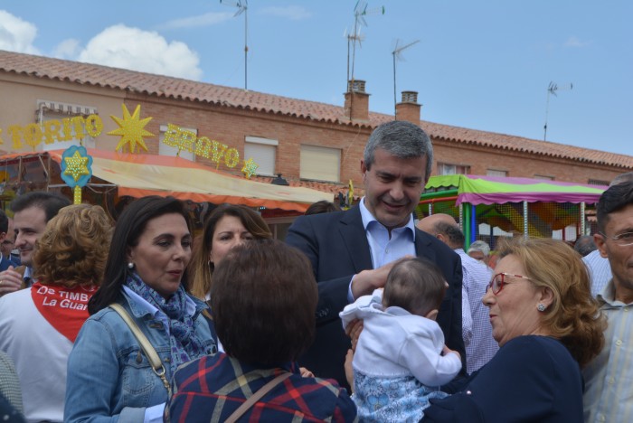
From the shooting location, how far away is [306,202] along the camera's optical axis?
492 inches

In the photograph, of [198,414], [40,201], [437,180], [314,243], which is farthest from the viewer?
[437,180]

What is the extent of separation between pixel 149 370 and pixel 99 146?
18.7 meters

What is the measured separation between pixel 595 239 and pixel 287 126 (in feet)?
70.6

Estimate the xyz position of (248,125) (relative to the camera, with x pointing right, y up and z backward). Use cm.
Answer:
(-226, 286, -2339)

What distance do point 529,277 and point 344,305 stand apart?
0.66 meters

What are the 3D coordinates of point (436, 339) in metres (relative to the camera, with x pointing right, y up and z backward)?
(0.41, -0.44, -2.41)

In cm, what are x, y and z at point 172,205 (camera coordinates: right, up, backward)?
(-57, 2, -281)

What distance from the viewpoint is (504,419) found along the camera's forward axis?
6.98 feet

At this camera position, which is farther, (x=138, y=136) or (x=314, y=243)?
(x=138, y=136)

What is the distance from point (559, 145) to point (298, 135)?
16080 millimetres

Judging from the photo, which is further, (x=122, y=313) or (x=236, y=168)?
(x=236, y=168)

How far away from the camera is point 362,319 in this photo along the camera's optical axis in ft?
8.29

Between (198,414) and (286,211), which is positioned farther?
(286,211)

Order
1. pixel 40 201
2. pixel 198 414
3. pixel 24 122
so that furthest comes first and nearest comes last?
pixel 24 122 > pixel 40 201 > pixel 198 414

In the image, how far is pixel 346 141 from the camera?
25531 mm

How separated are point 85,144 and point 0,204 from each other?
23.8 feet

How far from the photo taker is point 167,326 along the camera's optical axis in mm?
2549

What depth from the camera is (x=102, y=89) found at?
20906 mm

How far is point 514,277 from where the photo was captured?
98.3 inches

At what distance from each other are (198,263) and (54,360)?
1447mm

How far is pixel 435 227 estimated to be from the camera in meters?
6.16

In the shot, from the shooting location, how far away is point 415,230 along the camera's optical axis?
300 centimetres
